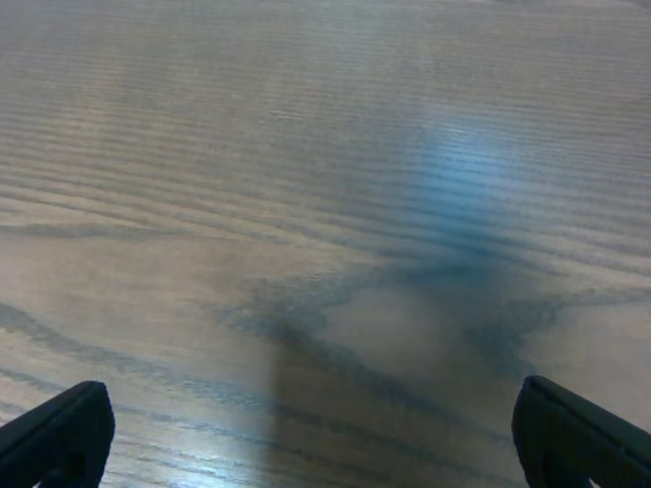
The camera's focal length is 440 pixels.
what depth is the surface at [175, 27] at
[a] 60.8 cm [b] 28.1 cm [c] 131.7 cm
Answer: b
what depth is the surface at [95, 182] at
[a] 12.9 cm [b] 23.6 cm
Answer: b
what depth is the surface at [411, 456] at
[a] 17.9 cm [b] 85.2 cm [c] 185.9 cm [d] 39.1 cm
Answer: a
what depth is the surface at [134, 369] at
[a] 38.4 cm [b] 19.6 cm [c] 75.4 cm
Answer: b
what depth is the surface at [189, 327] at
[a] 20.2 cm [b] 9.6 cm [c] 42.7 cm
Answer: a
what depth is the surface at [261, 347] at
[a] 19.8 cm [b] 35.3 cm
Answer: a
